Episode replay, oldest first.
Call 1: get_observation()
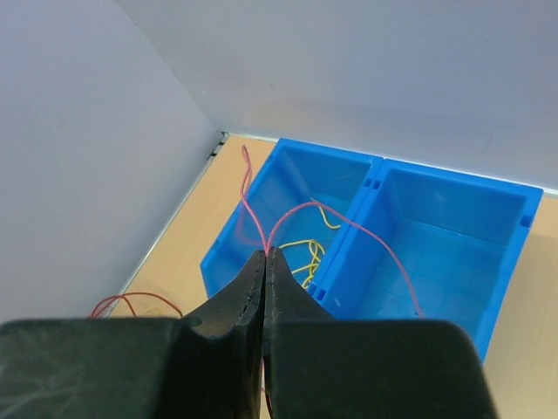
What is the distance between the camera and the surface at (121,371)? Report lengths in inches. 1.2
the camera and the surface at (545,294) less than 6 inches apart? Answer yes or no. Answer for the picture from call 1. No
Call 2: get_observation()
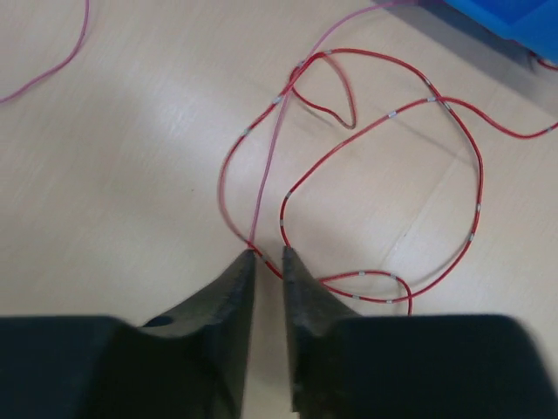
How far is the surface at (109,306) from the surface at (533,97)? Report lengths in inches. 8.8
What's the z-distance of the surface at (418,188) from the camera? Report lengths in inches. 6.4
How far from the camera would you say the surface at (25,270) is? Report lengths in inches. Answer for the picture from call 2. 6.4
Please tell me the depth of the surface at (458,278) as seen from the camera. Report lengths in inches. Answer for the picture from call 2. 6.4
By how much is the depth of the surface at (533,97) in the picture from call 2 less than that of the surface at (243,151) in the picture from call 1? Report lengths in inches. 19.6
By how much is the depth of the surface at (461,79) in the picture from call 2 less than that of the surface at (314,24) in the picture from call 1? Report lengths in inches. 8.6
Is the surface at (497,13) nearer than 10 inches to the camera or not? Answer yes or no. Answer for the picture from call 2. Yes
